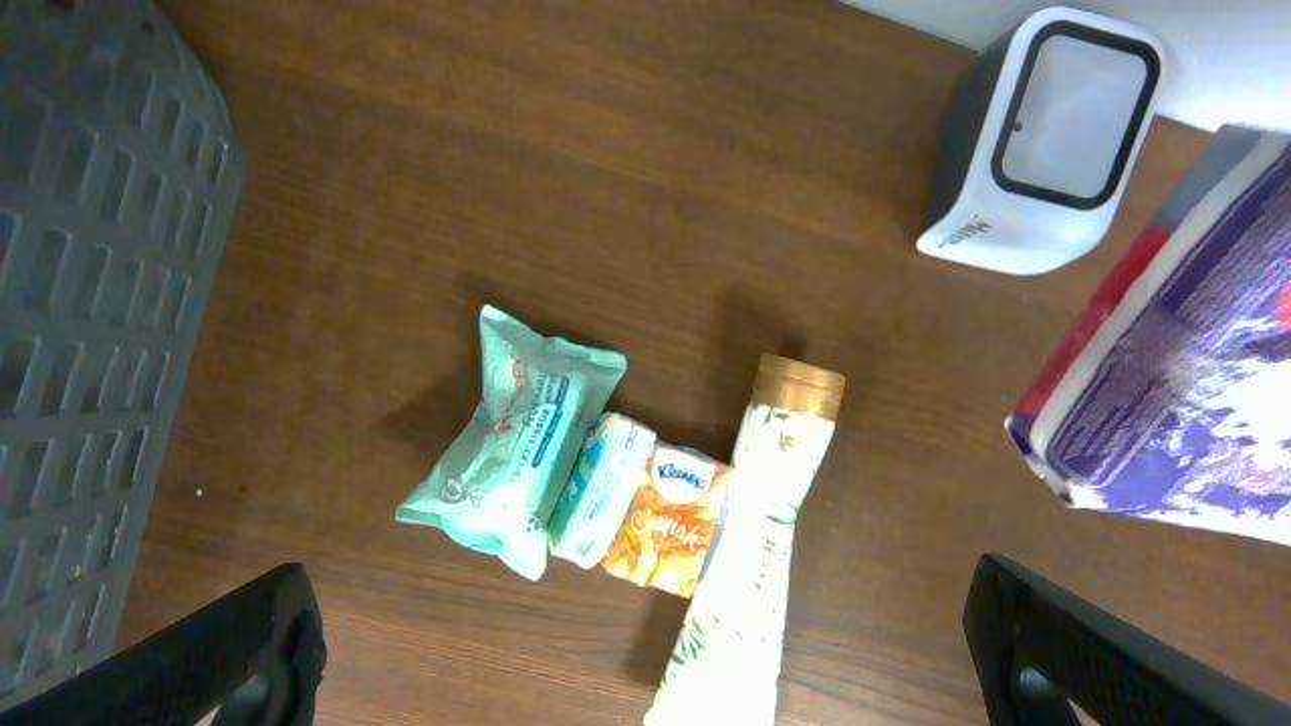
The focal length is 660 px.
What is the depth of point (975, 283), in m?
0.412
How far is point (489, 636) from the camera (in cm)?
35.9
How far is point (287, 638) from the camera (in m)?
0.088
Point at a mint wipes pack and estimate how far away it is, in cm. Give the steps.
Pixel: (487, 497)
Edges: (467, 547), (556, 340)
Size in pixels = sqrt((556 - 467)**2 + (547 - 340)**2) = 225 px
Actual size ~ 11.6 cm
Depth = focal length * actual size / size in pixels = 660 * 11.6 / 225 = 34.0 cm
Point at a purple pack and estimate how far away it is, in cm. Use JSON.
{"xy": [1150, 422], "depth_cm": 20.1}
